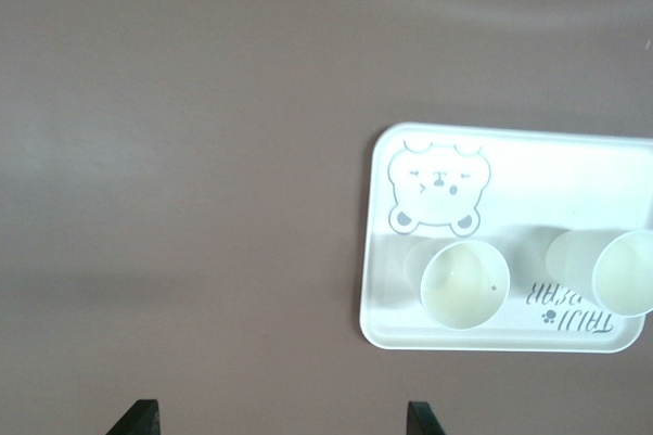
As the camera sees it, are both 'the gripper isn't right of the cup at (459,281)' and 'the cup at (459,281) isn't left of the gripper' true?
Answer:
yes
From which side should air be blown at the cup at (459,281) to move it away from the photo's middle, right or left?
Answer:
left
